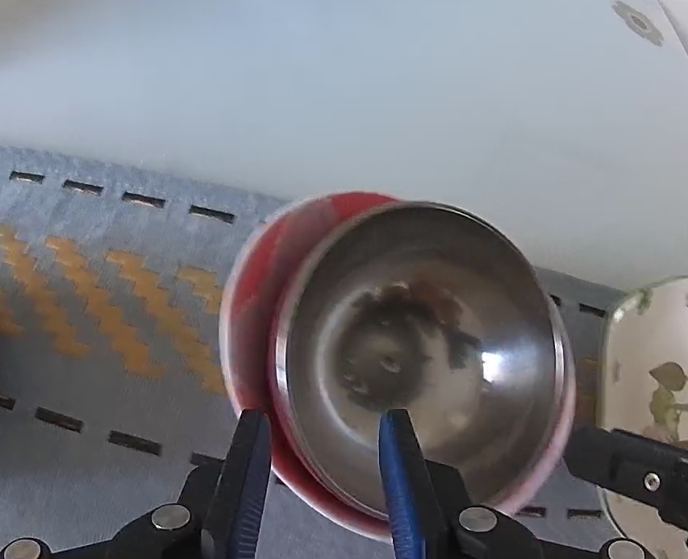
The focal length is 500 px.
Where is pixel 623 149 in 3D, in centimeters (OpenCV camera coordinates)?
(24.0, -11.2, 36.5)

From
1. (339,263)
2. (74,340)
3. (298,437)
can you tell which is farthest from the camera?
(74,340)

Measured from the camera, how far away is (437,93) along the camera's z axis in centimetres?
33.7

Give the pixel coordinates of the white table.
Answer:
(327,25)

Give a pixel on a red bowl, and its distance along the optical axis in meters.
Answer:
[257, 283], 0.165 meters

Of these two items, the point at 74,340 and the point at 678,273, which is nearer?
the point at 74,340

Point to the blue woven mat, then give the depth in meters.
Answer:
(83, 276), 0.228 meters

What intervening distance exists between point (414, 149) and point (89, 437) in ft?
0.820

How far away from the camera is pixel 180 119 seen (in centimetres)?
28.1

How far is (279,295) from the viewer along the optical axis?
0.547 feet

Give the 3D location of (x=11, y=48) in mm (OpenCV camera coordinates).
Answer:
(-248, -179, 283)

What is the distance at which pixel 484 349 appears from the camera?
0.201 meters

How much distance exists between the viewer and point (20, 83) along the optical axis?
10.67 inches

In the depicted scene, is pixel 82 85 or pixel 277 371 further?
pixel 82 85

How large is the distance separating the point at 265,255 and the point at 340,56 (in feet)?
0.744

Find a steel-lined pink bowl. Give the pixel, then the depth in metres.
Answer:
(421, 356), 0.203 metres

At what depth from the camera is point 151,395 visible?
0.213 meters

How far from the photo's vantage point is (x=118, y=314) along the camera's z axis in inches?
8.86

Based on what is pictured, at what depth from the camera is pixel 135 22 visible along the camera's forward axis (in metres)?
0.313

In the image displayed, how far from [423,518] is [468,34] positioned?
0.406m

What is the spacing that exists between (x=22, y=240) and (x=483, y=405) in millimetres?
247
